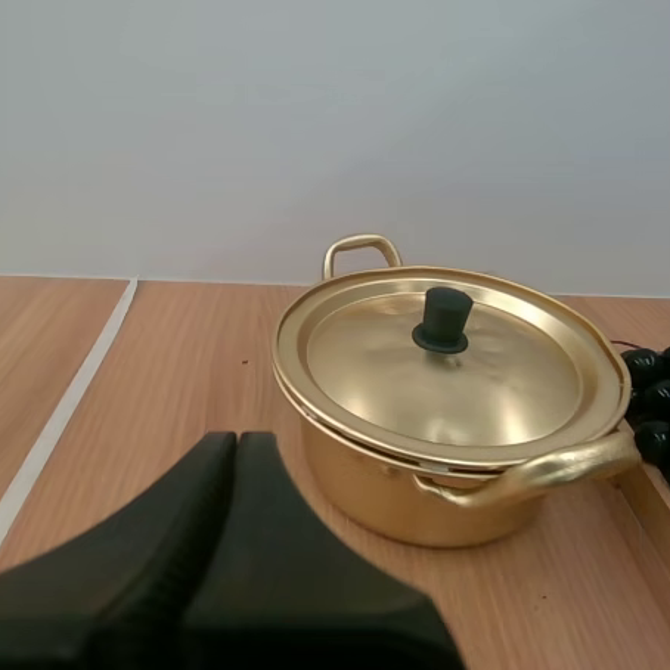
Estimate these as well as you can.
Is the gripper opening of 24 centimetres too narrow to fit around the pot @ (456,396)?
nope
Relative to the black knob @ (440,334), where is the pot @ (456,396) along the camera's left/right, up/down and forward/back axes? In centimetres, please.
0.2 centimetres to the right, 2.6 centimetres down, 2.3 centimetres back
